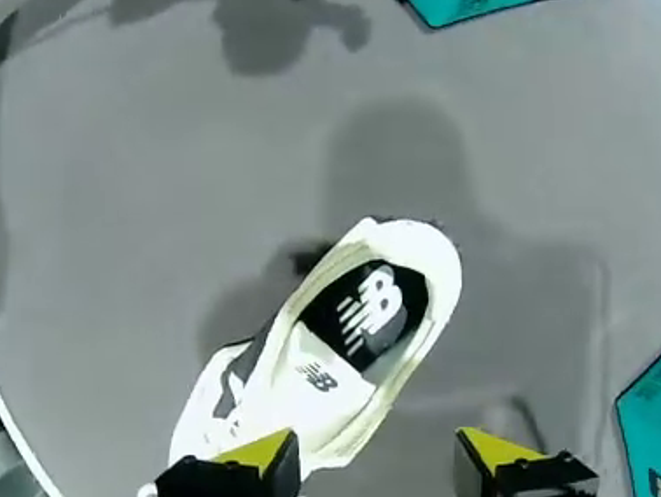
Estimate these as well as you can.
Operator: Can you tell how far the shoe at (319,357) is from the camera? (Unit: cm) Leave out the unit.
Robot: 19.2
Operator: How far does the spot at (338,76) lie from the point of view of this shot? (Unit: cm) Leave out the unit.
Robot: 28.8
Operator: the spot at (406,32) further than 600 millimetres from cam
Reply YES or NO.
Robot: NO.
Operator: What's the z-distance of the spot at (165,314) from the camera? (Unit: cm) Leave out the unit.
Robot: 28.7
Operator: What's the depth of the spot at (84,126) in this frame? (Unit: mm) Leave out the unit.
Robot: 296
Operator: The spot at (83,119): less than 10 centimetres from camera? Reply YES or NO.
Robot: NO.
